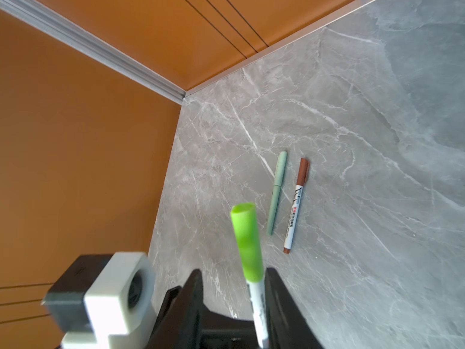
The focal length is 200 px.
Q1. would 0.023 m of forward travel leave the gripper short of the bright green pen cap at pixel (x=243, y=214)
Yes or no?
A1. no

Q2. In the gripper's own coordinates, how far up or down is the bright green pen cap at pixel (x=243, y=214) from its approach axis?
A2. 0.028 m up

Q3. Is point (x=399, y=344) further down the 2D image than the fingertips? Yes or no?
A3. yes

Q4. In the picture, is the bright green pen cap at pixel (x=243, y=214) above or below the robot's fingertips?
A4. above

